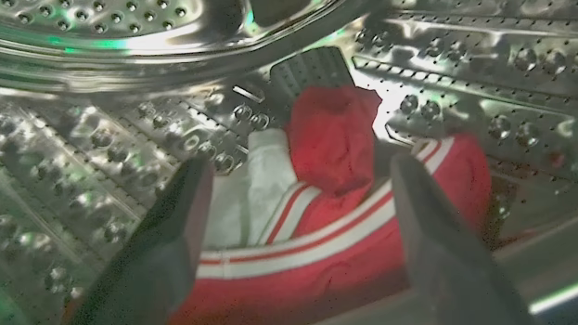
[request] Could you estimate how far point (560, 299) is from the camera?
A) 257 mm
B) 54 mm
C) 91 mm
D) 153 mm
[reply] D)
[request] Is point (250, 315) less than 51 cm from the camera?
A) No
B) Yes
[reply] B)
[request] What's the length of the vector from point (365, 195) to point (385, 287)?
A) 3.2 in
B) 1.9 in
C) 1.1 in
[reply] B)
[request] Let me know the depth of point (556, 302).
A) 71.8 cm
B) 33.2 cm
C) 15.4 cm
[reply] C)
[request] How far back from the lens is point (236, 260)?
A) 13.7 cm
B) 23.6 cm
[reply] B)
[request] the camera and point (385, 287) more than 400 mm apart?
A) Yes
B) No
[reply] B)
